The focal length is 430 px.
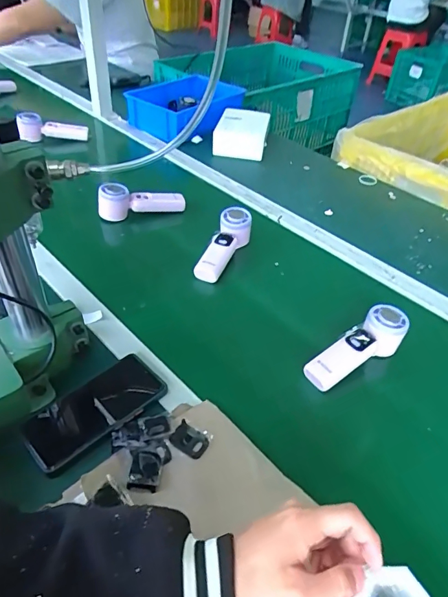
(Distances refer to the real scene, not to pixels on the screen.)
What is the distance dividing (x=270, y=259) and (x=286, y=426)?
0.914ft

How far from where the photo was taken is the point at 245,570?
1.040 feet

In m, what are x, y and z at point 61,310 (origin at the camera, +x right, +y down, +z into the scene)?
(-0.210, 0.015, 0.562)

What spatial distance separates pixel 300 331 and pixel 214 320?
13.9 centimetres

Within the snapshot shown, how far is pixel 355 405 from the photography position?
67.3 centimetres

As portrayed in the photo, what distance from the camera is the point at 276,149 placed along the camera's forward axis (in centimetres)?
108.2

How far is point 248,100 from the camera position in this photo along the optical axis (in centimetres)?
124.7

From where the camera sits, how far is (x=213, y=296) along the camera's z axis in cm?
71.2

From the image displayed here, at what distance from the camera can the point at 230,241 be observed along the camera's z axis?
0.748 metres

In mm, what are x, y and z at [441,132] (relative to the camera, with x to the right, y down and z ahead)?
(728, -556, 1456)

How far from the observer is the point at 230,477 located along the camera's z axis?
0.473m

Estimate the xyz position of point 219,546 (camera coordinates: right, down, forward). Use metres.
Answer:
(-0.003, 0.200, 0.351)

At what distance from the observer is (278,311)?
0.717 m

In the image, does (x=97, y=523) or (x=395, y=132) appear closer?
(x=97, y=523)

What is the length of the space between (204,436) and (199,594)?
0.561ft

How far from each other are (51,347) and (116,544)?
26.5cm

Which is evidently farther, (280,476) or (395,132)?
(395,132)

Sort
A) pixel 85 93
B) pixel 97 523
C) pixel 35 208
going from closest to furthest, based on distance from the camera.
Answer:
pixel 97 523 → pixel 35 208 → pixel 85 93

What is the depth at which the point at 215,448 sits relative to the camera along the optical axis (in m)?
0.482

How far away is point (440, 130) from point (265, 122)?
71.7cm

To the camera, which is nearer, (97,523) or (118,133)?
(97,523)

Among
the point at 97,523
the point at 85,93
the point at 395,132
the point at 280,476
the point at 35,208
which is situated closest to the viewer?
the point at 97,523

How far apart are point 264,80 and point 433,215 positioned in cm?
116.2
